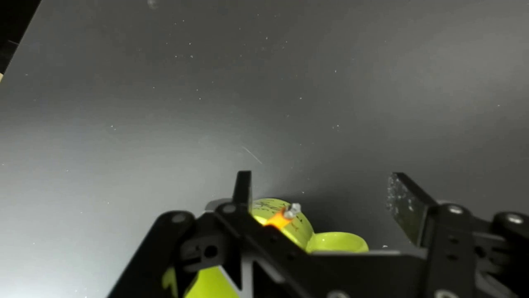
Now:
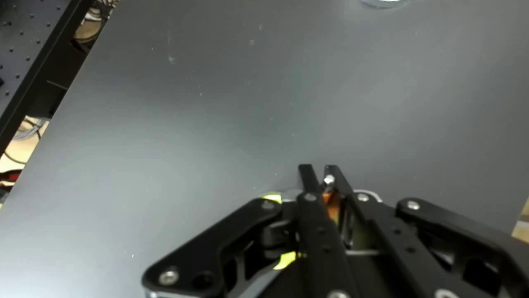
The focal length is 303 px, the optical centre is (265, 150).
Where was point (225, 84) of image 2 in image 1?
[230, 42]
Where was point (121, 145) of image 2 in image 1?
[79, 133]
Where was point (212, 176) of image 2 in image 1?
[202, 189]
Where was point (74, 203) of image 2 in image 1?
[16, 212]
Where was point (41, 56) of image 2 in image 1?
out of view
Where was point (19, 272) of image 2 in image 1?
out of view
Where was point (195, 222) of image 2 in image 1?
hidden
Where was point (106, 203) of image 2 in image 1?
[56, 216]
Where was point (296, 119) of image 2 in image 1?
[345, 101]
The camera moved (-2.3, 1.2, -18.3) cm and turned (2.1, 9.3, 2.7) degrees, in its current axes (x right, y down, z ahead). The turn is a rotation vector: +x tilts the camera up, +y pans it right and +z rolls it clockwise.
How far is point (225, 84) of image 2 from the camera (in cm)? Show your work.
Same point in image 1: (230, 42)
Lens distortion: small
With the camera's turn undone = (230, 42) rotated by (-2.1, -9.3, -2.7) degrees = (175, 54)
Disparity in x = 175 - 225 = -50 px
Pixels from centre = 175 - 265 = -90 px
Depth = (focal length * move right - pixels from centre * move ahead) / disparity = (303 * (-2.3) - (-90) * (-18.3)) / (-50) = (-696.9 - 1647) / (-50) = -2343.9 / (-50) = 46.9 cm
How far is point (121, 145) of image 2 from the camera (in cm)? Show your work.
Same point in image 1: (79, 133)
Lens distortion: small
With the camera's turn undone = (79, 133) rotated by (-2.1, -9.3, -2.7) degrees = (3, 154)
Disparity in x = 3 - 121 = -118 px
Pixels from centre = 3 - 265 = -262 px
Depth = (focal length * move right - pixels from centre * move ahead) / disparity = (303 * (-2.3) - (-262) * (-18.3)) / (-118) = (-696.9 - 4794.6) / (-118) = -5491.5 / (-118) = 46.5 cm
